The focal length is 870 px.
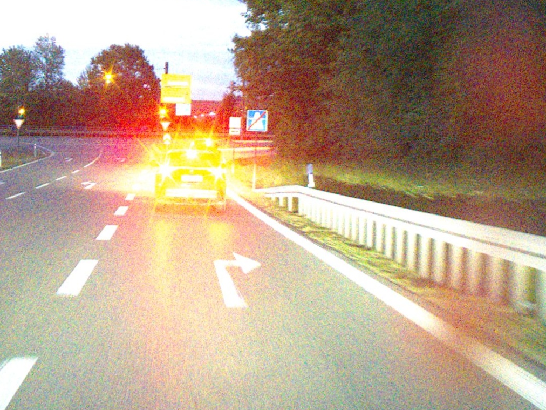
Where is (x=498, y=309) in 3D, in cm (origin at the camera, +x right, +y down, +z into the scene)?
(236, 104, 929)

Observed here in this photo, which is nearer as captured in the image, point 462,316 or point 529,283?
point 462,316

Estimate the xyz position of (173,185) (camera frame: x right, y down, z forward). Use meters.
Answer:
(-2.44, -0.46, 21.40)

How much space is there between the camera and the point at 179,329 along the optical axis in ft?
25.5

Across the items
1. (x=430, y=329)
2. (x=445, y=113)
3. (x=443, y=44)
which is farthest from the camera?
(x=445, y=113)

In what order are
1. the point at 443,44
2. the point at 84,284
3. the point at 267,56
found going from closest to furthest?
1. the point at 84,284
2. the point at 443,44
3. the point at 267,56

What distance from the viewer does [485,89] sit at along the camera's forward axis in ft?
54.4

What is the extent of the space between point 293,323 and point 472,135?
39.5ft

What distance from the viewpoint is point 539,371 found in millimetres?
6454

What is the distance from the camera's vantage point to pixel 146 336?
7404mm

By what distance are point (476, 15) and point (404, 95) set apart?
31.1 ft

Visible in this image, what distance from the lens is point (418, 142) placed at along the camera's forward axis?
22.3 m

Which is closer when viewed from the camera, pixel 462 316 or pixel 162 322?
pixel 162 322

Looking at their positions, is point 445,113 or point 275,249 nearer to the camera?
point 275,249

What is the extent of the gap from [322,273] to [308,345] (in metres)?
4.41

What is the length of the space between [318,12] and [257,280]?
28.1 m

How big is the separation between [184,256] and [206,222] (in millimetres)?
6685

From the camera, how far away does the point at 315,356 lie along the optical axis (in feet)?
22.3

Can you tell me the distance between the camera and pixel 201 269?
1193 centimetres

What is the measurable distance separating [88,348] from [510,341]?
11.5 ft

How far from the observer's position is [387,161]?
26452mm

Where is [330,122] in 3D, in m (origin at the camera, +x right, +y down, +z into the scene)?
(2.42, -3.29, 36.56)

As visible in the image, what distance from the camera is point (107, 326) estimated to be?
7820mm
